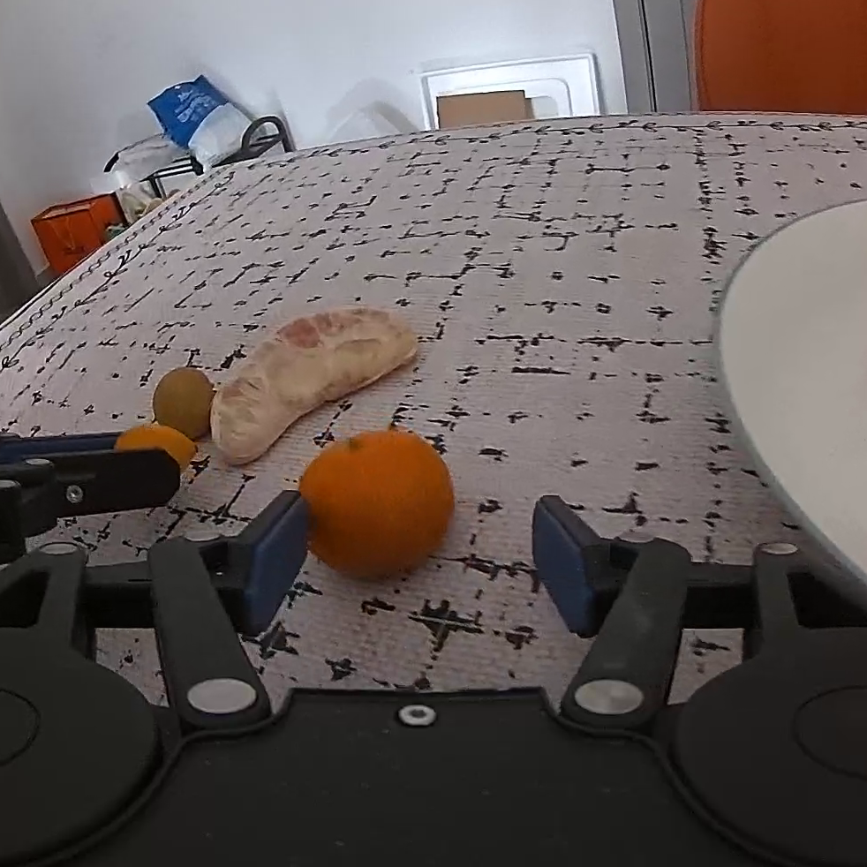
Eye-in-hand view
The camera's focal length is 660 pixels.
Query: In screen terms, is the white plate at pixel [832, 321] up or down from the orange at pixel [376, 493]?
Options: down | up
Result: up
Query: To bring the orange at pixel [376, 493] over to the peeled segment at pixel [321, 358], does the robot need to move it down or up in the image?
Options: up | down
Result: up
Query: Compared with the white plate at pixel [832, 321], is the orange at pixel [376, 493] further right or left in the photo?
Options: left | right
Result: left
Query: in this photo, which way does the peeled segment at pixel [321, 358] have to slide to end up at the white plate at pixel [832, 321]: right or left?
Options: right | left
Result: right
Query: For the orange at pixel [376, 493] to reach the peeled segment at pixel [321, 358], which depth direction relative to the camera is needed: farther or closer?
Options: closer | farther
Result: farther
